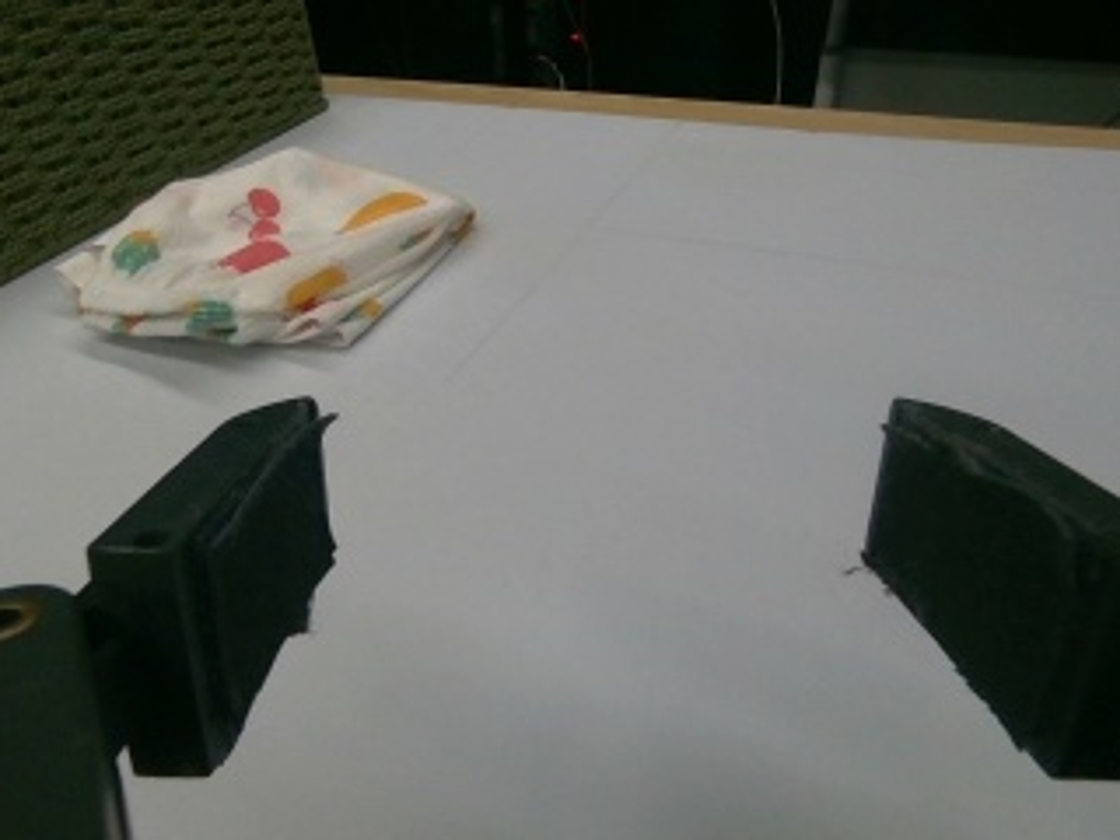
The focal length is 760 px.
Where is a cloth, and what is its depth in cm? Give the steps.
Pixel: (274, 253)
Edge pixels: (97, 241), (443, 252)
Size in pixels = sqrt((443 - 97)^2 + (252 - 241)^2) = 346 px
True size ≈ 15.5 cm
Depth = focal length * true size / size in pixels = 760 * 15.5 / 346 = 34.0 cm
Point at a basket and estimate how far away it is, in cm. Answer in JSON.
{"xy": [5, 113], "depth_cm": 35.6}
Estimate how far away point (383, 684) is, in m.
0.189
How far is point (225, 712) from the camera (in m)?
0.073
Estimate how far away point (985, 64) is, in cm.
145.4
